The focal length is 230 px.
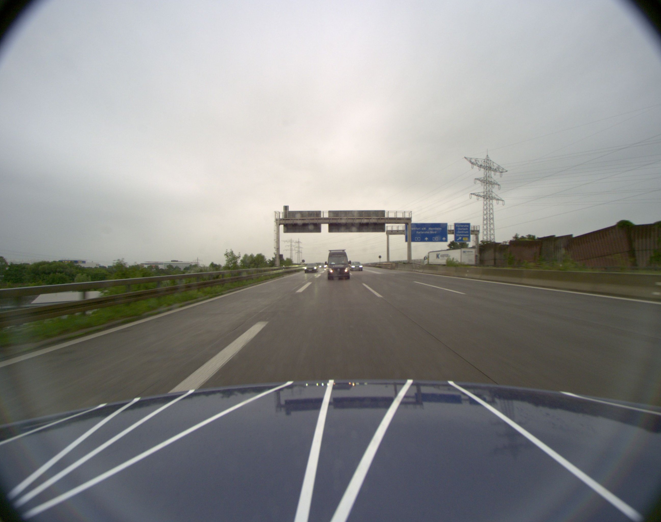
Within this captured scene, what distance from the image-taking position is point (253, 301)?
10194 mm

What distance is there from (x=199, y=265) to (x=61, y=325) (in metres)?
68.4

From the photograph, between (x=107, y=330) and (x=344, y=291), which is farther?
(x=344, y=291)

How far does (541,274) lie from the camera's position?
11581 millimetres

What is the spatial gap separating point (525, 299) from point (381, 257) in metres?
52.0

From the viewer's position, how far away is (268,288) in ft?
50.3

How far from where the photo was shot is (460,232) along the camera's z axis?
49.3 m

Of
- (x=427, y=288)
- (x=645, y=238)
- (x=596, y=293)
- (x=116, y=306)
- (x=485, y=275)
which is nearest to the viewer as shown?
(x=116, y=306)

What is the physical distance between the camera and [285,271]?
30.8m

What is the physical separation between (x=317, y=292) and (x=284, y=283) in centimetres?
644

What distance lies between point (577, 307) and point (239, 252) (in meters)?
25.6

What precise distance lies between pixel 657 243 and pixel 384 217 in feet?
90.5

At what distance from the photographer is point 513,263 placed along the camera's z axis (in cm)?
4091

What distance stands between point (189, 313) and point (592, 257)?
41935 mm

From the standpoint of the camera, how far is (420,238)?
4938 centimetres

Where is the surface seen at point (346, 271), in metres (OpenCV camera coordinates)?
(1.54, 0.95, 21.94)

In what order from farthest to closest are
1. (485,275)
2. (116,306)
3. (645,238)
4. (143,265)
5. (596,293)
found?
1. (645,238)
2. (143,265)
3. (485,275)
4. (596,293)
5. (116,306)

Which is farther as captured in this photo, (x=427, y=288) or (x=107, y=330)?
(x=427, y=288)

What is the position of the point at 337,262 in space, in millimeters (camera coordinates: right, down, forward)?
(690, 167, 24094)

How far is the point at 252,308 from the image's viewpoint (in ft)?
28.1

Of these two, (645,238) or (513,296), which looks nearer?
(513,296)

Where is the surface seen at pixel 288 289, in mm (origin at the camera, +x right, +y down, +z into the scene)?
(-2611, 1774, 14672)

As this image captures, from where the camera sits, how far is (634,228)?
24.3m
